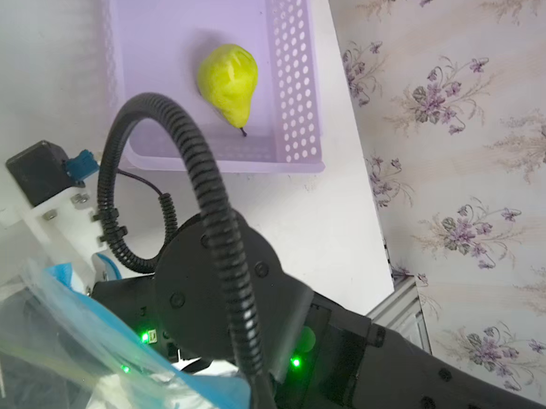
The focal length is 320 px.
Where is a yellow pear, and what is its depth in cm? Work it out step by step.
Pixel: (228, 69)
Endpoints: (197, 81), (253, 93)
Apparent size = sqrt((253 - 197)^2 + (93 - 81)^2) = 57 px
Real size ≈ 6.8 cm
Depth = focal length * real size / apparent size = 320 * 6.8 / 57 = 38.2 cm
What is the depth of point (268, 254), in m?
0.13
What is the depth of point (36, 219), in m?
0.18
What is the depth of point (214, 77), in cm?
36.1
